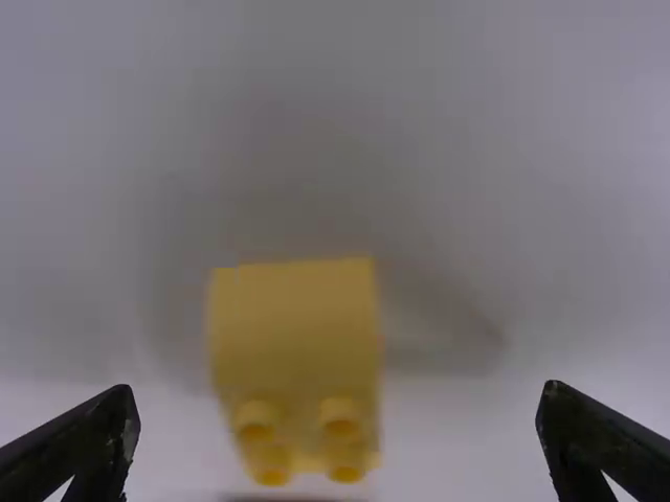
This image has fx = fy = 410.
Looking through the camera, the spot at pixel column 618, row 93 is about 7 cm away.
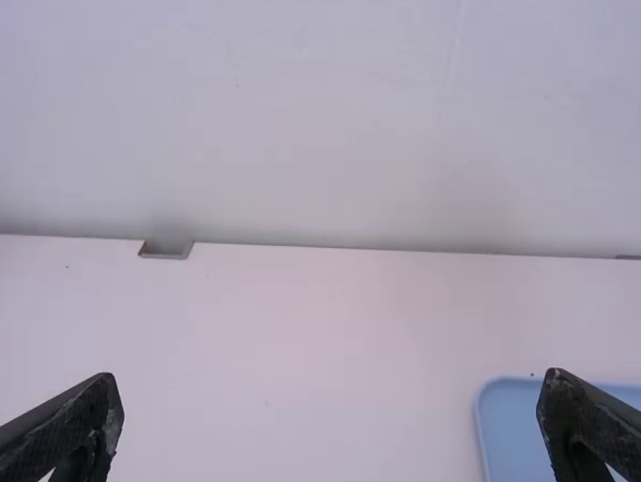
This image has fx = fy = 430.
Looking through the camera, the spot at pixel column 417, row 473 is about 34 cm away.
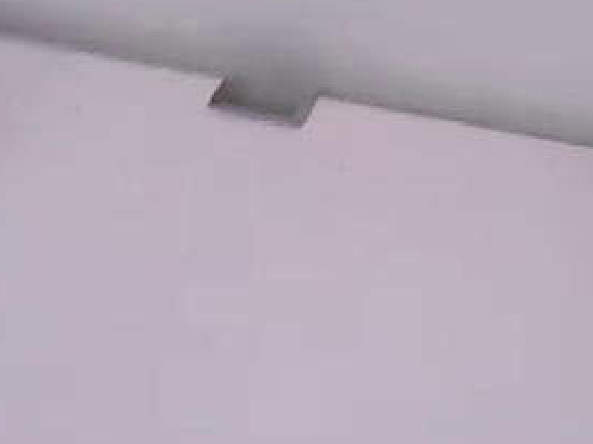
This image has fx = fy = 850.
Looking through the camera, the spot at pixel column 537, row 152 is about 49 cm away.
